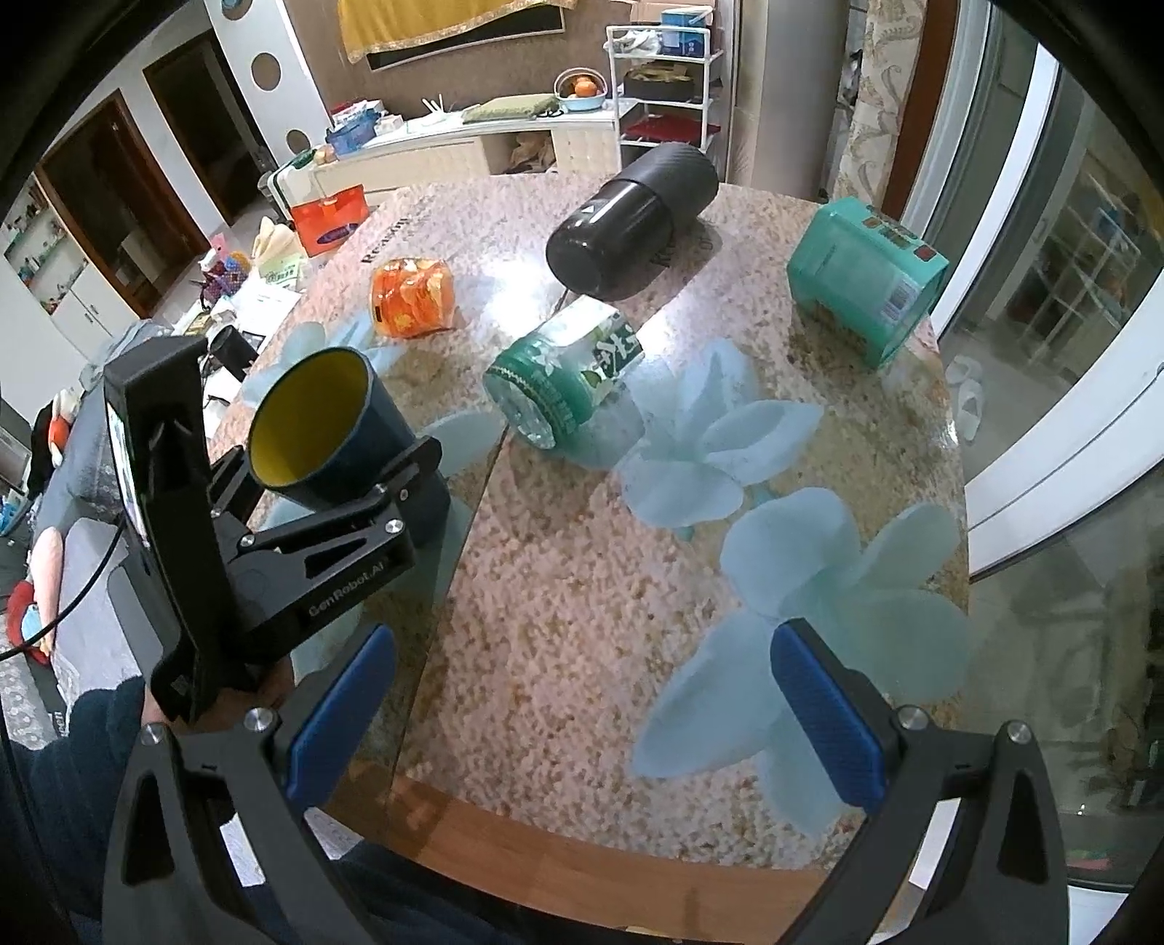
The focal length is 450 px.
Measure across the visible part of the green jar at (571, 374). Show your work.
Physical size ≈ 5.9 cm
Opposite edges: (526, 335), (602, 402)
Size in the image = √((602 - 526)² + (402 - 335)²) = 101 px
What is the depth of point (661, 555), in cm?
25.0
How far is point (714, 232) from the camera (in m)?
0.365
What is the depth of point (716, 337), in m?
0.310
